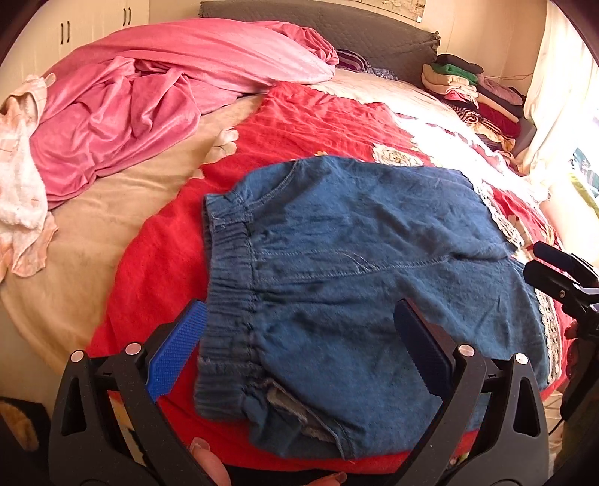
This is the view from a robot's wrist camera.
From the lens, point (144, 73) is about 31.8 cm away.
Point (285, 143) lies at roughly 31.6 cm from the camera.
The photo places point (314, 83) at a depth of 76.1 cm.
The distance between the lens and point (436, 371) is 6.3 cm.
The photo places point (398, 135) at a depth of 46.0 cm.
